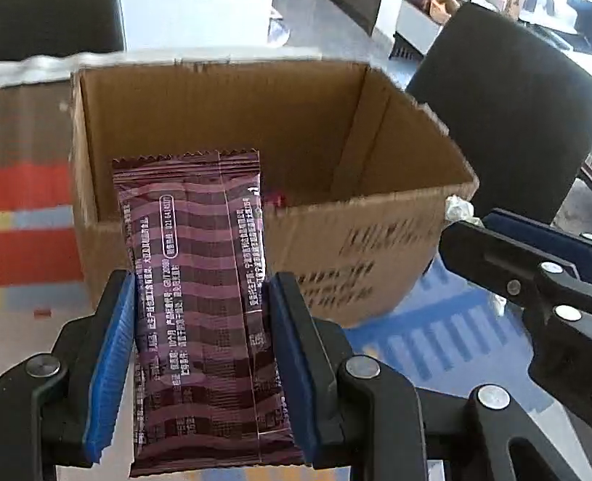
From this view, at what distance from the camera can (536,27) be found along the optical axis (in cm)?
263.0

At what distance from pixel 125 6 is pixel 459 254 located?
1.388 m

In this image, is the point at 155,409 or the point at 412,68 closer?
the point at 155,409

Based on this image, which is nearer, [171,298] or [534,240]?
[171,298]

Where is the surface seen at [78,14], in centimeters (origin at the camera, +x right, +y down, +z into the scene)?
(-35.1, -37.1, 60.5)

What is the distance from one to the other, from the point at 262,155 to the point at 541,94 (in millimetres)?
567

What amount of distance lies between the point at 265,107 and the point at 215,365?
0.262 metres

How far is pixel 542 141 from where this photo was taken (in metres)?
0.668

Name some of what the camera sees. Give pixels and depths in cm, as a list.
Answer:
- open cardboard box (353, 252): 26.2 cm
- maroon striped snack bar (204, 303): 11.8 cm

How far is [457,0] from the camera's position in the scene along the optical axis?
207.6 centimetres

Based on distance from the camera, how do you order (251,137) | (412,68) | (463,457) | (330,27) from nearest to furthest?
(463,457) < (251,137) < (412,68) < (330,27)

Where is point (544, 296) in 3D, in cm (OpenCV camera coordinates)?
(7.1, 1.8, 11.3)

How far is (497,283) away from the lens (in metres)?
0.135

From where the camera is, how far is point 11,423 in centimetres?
5.8

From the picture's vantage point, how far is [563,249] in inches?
5.69

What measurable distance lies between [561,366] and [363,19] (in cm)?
329.7

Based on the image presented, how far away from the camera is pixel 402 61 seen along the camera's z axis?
2573 mm

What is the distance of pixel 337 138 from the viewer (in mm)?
393
